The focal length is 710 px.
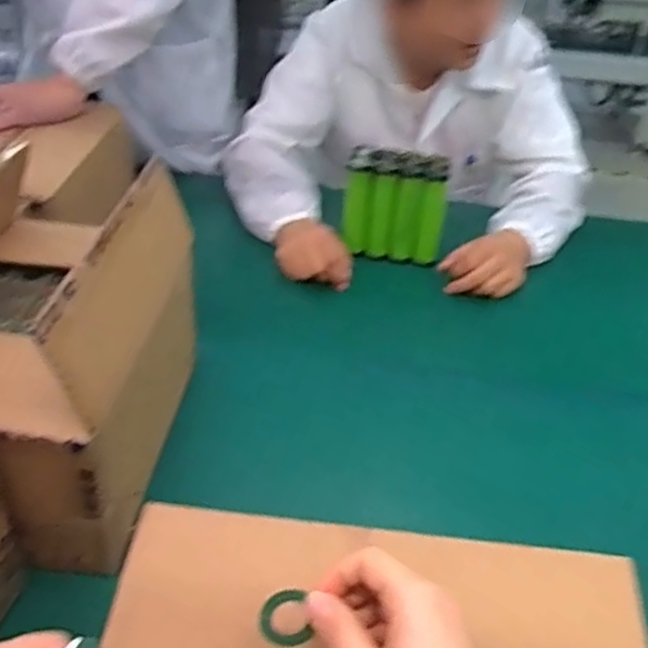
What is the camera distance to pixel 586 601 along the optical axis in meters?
0.397

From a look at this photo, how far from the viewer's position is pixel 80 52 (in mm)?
910

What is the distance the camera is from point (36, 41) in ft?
3.610

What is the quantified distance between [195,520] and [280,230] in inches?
24.99

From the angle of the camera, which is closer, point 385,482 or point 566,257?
point 385,482

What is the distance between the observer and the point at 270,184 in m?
1.019

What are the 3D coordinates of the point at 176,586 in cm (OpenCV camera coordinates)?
(-8.1, 14.3, 38.7)

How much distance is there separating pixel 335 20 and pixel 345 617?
100.1 cm

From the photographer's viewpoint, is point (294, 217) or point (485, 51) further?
point (485, 51)

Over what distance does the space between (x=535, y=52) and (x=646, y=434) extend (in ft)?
2.153

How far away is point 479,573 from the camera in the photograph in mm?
394

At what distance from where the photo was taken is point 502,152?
1196 millimetres

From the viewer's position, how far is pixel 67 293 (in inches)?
19.37

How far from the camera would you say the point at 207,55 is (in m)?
1.130

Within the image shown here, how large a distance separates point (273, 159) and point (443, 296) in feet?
1.240

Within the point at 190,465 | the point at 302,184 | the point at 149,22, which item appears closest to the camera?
the point at 190,465

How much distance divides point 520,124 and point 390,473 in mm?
688

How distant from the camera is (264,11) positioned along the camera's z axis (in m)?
1.729

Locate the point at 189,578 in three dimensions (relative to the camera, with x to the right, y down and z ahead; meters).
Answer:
(-0.074, 0.140, 0.389)

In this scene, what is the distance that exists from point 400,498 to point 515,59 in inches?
29.91

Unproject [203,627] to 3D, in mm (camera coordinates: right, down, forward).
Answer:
(-64, 161, 376)

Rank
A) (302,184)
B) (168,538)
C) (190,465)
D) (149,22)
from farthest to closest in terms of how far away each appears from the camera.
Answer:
1. (302,184)
2. (149,22)
3. (190,465)
4. (168,538)

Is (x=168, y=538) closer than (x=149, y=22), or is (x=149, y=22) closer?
(x=168, y=538)
